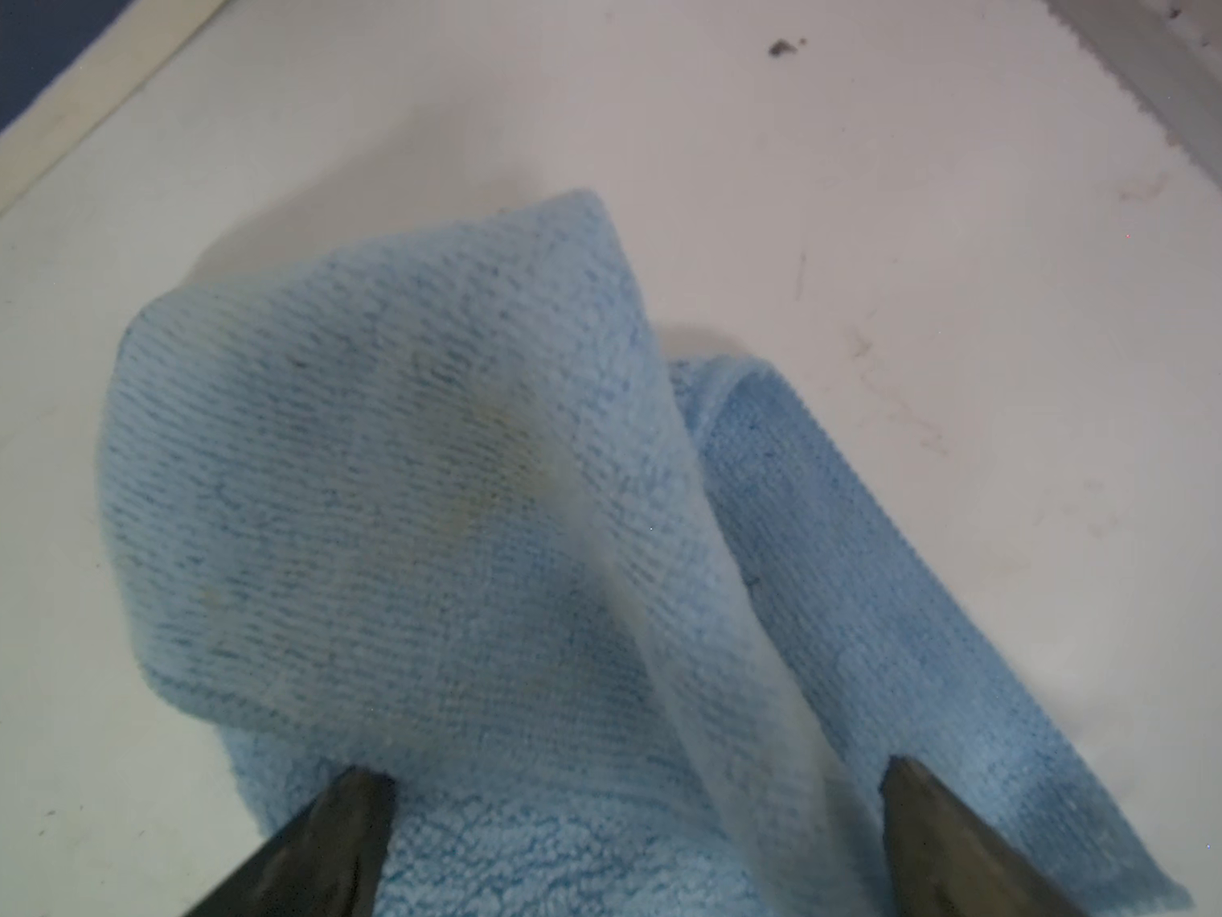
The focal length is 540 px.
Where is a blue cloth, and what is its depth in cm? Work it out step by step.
Pixel: (515, 565)
Opposite edges: (399, 815), (845, 465)
Apparent size = sqrt((845 - 399)^2 + (815 - 465)^2) = 567 px
True size: about 10.4 cm
Distance from the camera = focal length * true size / apparent size = 540 * 10.4 / 567 = 9.9 cm
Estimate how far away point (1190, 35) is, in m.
0.11
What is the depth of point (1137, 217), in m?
0.11
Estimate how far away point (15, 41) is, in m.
0.11
